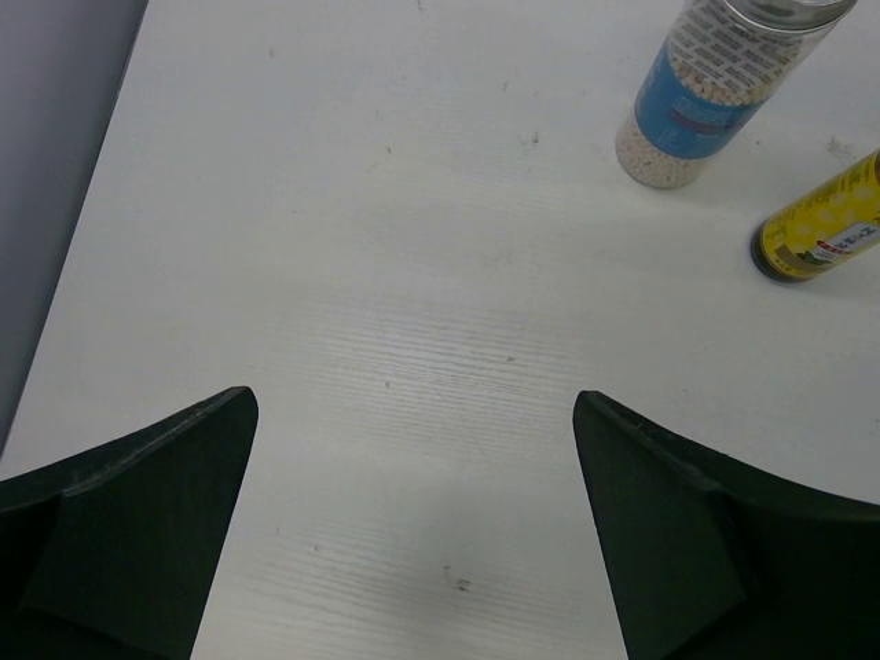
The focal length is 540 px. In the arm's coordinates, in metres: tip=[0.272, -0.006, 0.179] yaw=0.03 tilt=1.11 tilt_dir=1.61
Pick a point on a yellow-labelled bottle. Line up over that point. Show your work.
Yellow-labelled bottle: at (832, 223)
Going straight down, the gripper lands at: (430, 434)
Error right in the image: about 0.196 m
Error up in the image: about 0.097 m
Image right, in the arm's axes = (cos(yaw), sin(yaw)) = (cos(0.03), sin(0.03)) = (1.000, 0.030)
Image up, in the arm's axes = (-sin(yaw), cos(yaw)) = (-0.030, 1.000)
Move = error right * image right + error up * image up = 0.196 * (1.000, 0.030) + 0.097 * (-0.030, 1.000) = (0.193, 0.103) m
Target = tip + move = (0.272, -0.006) + (0.193, 0.103) = (0.465, 0.097) m
Length of the move = sqrt(0.193^2 + 0.103^2) = 0.219 m
Already lined up (within 0.02 m)? 0.219 >= 0.02, so no
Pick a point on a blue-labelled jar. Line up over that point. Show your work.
Blue-labelled jar: at (729, 51)
Going straight down, the gripper lands at: (430, 434)
Error right in the image: about 0.128 m
Error up in the image: about 0.152 m
Image right, in the arm's axes = (cos(yaw), sin(yaw)) = (cos(0.03), sin(0.03)) = (1.000, 0.030)
Image up, in the arm's axes = (-sin(yaw), cos(yaw)) = (-0.030, 1.000)
Move = error right * image right + error up * image up = 0.128 * (1.000, 0.030) + 0.152 * (-0.030, 1.000) = (0.123, 0.156) m
Target = tip + move = (0.272, -0.006) + (0.123, 0.156) = (0.395, 0.150) m
Length of the move = sqrt(0.123^2 + 0.156^2) = 0.199 m
Already lined up (within 0.02 m)? 0.199 >= 0.02, so no
